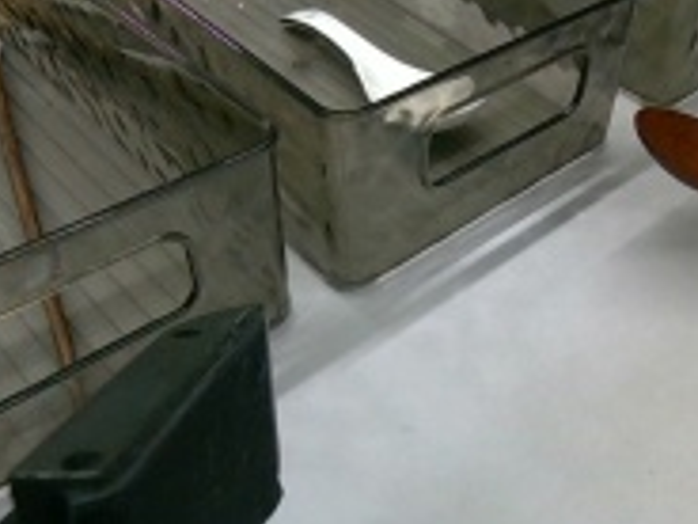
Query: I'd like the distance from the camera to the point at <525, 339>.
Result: 28.1 centimeters.
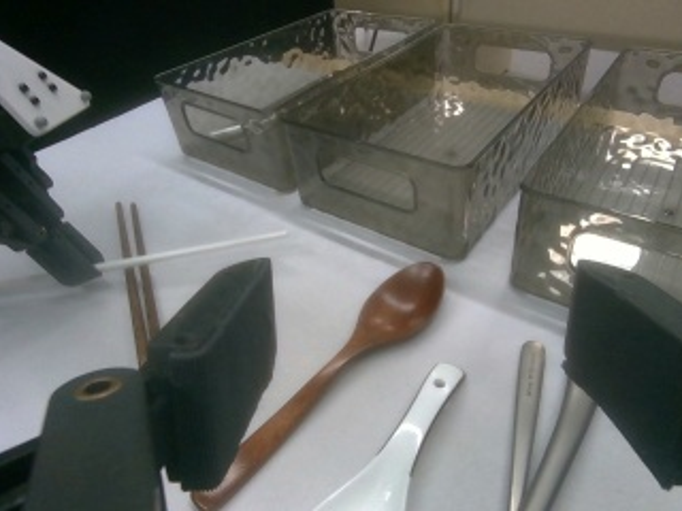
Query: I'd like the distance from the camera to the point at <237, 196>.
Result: 41.4 centimeters.
